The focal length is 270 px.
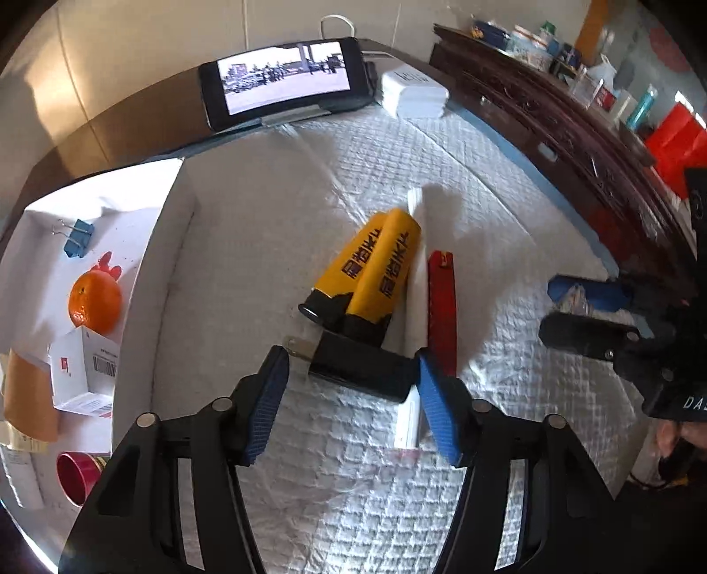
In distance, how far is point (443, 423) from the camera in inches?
2.98

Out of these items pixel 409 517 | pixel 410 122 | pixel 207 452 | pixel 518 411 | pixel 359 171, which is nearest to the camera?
pixel 207 452

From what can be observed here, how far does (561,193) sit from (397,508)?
330 millimetres

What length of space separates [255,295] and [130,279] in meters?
0.095

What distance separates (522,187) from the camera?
0.214 meters

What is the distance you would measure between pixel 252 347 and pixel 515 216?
217 millimetres

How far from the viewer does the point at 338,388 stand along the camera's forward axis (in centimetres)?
12.6

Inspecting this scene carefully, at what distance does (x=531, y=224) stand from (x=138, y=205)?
0.327 m

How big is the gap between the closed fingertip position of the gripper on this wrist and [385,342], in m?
0.021

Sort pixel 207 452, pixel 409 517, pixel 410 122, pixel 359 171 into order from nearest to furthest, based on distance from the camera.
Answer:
1. pixel 207 452
2. pixel 409 517
3. pixel 359 171
4. pixel 410 122

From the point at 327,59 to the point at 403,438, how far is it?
30.3 cm

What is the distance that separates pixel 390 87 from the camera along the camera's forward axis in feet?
0.721

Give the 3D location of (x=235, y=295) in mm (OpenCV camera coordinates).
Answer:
(-64, 4, 142)

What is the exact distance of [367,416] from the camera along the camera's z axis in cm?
12.1

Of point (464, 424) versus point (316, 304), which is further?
point (316, 304)

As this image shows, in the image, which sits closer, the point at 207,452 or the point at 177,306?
the point at 207,452

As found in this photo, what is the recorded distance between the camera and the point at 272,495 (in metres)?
0.098

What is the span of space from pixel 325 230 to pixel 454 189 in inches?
4.37

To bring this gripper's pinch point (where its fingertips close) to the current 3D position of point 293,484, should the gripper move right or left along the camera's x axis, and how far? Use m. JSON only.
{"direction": "left", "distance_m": 0.027}

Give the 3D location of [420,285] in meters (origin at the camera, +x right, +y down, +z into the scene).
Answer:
(0.037, -0.002, 0.139)

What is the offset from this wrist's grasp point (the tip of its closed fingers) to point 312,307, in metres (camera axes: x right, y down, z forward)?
(-0.018, -0.026, 0.001)

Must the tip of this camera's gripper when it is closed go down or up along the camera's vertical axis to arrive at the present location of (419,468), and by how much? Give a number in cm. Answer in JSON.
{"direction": "down", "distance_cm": 5.2}

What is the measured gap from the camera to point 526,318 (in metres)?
0.151

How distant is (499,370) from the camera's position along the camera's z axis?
0.441 feet

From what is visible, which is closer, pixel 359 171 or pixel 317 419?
pixel 317 419

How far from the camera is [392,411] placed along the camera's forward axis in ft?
0.401

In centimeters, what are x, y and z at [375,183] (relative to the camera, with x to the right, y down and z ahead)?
(1.9, -7.8, 19.0)
